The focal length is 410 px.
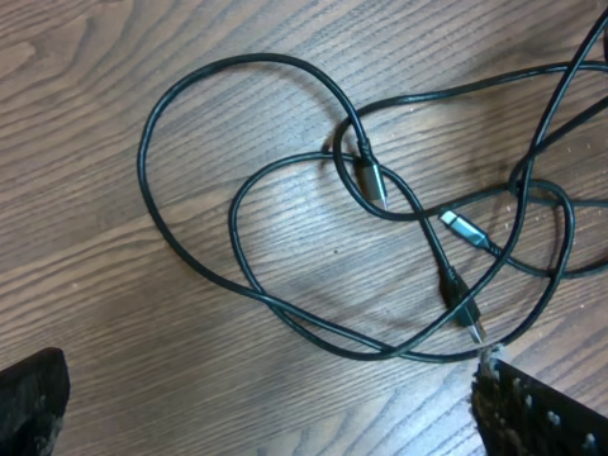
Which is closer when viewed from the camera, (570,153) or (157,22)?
(157,22)

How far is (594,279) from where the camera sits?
0.897ft

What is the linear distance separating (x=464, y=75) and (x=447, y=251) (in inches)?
4.31

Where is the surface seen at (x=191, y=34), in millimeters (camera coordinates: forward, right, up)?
(242, -67, 116)

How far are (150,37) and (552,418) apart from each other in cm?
26.0

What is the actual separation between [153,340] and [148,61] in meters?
0.169

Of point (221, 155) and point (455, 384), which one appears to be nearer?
point (221, 155)

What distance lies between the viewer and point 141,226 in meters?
0.243

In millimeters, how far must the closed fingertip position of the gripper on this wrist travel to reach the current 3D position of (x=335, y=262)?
164

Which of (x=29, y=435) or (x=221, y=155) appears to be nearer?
(x=29, y=435)

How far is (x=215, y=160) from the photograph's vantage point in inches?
9.70

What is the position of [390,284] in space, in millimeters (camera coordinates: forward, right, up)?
(260, 54, -35)

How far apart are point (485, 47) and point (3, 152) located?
0.986ft

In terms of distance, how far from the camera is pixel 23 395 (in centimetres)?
7.5

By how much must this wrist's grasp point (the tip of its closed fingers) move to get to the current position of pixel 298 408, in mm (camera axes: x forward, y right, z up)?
(163, 3, -79)

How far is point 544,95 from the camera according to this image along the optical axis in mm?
265

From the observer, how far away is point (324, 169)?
9.96 inches

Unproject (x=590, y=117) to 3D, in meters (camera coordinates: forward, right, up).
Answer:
(0.251, 0.168, 0.065)

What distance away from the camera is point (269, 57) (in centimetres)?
24.4

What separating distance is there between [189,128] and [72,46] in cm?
8.4

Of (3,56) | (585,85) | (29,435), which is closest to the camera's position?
(29,435)

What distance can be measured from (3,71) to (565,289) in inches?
14.66

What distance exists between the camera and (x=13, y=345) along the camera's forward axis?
0.239 metres

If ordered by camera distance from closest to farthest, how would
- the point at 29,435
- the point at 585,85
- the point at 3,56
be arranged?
1. the point at 29,435
2. the point at 3,56
3. the point at 585,85

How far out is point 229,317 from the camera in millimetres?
251

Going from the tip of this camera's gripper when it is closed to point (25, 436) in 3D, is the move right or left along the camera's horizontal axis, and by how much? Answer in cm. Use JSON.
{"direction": "left", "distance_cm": 4.9}

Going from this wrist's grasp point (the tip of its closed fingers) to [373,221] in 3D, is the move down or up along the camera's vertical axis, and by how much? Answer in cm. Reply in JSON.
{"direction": "up", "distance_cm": 3.8}
